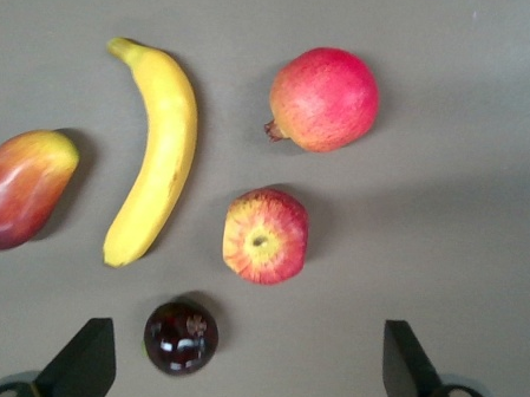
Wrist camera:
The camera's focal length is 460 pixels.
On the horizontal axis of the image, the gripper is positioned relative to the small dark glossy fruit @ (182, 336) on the right.
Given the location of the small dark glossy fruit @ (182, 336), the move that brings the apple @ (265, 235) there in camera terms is 6.6 centimeters to the left, 8.4 centimeters down and 2.9 centimeters forward.
